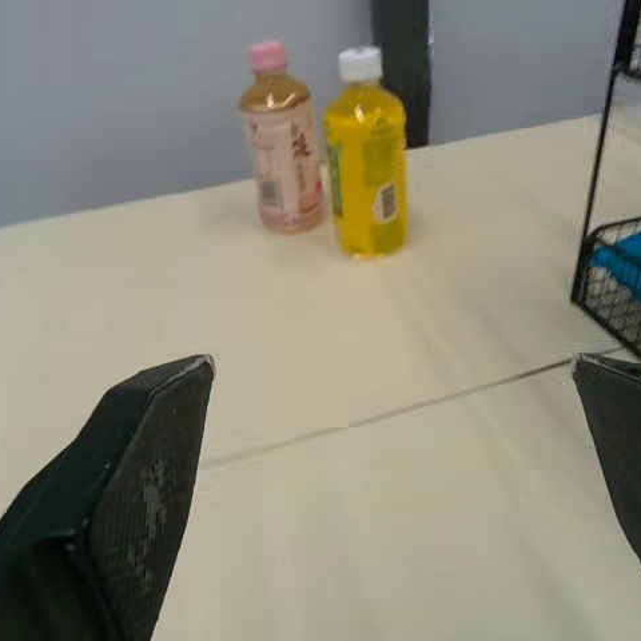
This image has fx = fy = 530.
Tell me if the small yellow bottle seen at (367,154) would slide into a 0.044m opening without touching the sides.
No
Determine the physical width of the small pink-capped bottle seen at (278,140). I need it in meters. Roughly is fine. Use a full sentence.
The real width of the small pink-capped bottle seen at (278,140) is roughly 0.06m.
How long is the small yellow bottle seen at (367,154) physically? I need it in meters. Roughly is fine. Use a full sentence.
The longest side of the small yellow bottle seen at (367,154) is approximately 0.15m.
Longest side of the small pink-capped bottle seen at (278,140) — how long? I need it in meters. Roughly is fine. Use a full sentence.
A ruler laid along the small pink-capped bottle seen at (278,140) would read about 0.15m.
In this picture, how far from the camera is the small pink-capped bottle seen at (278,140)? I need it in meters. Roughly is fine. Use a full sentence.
The z-distance from the camera to the small pink-capped bottle seen at (278,140) is 0.43m.
